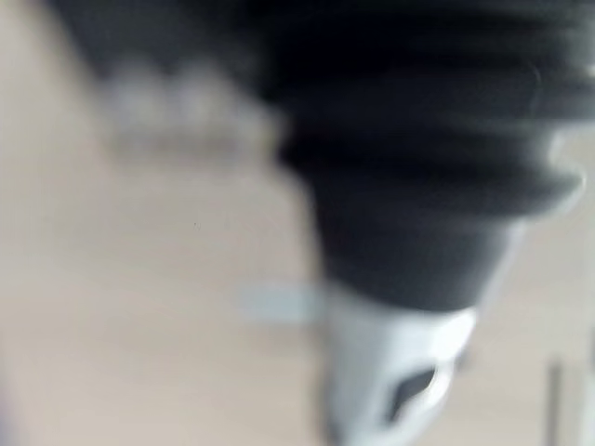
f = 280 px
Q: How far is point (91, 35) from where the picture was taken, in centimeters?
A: Estimated at 8.1 centimeters.
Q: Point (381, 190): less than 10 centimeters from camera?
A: yes
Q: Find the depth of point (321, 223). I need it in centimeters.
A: I'd estimate 7.3 centimeters.
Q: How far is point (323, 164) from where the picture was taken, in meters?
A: 0.065 meters, roughly.
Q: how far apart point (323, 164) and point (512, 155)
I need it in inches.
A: It's about 1.5 inches.
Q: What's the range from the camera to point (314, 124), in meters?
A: Estimated at 0.063 meters.
